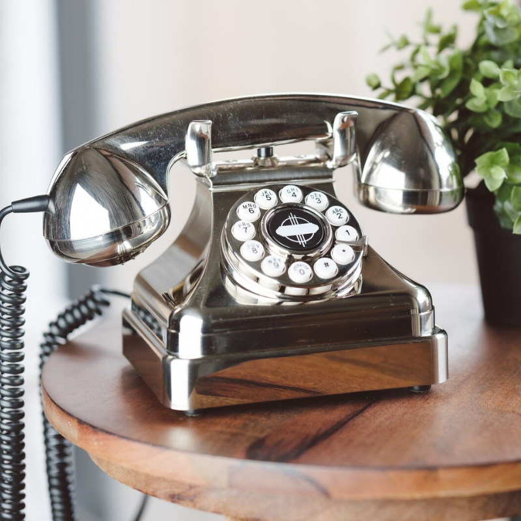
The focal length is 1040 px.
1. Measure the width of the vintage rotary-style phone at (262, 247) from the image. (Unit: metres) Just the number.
0.213
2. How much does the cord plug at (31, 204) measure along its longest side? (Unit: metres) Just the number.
0.021
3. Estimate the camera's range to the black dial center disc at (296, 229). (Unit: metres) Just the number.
0.575
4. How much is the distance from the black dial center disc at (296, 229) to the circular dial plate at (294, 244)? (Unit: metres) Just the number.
0.011
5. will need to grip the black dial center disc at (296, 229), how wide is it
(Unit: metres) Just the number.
0.031
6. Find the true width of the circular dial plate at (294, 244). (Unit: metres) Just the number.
0.076
